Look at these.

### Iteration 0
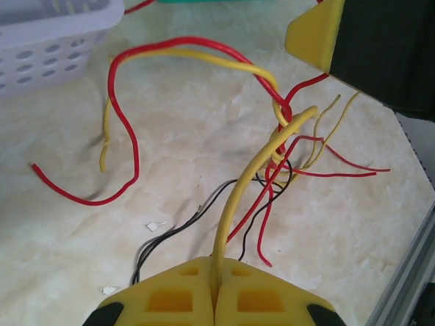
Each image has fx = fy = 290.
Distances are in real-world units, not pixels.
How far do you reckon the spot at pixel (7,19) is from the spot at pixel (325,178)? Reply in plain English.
Straight-line distance, the spot at pixel (7,19) to the spot at pixel (325,178): 12.8 inches.


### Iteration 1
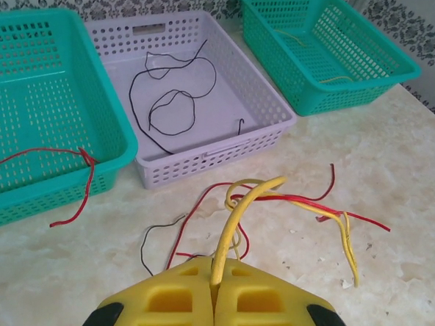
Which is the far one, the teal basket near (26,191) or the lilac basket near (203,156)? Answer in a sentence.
Between the teal basket near (26,191) and the lilac basket near (203,156), the one lying at greater depth is the lilac basket.

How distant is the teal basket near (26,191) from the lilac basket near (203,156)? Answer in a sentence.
The lilac basket near (203,156) and the teal basket near (26,191) are 8.6 inches apart.

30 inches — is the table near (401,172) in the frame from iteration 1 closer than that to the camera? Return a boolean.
True

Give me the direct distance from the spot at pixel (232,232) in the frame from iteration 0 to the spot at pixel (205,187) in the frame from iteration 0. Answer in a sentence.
Measured in 3D, the distance from the spot at pixel (232,232) in the frame from iteration 0 to the spot at pixel (205,187) in the frame from iteration 0 is 1.8 inches.

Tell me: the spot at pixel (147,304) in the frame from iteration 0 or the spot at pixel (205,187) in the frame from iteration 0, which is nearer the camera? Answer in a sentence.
Looking at the spot at pixel (147,304) in the frame from iteration 0 and the spot at pixel (205,187) in the frame from iteration 0, what sits nearer the lens is the spot at pixel (147,304) in the frame from iteration 0.

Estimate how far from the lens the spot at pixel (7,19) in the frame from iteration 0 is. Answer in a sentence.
The z-distance from the camera to the spot at pixel (7,19) in the frame from iteration 0 is 7.8 inches.

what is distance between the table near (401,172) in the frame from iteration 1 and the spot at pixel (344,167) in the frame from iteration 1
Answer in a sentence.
As the crow flies, the table near (401,172) in the frame from iteration 1 to the spot at pixel (344,167) in the frame from iteration 1 is 4.5 inches.

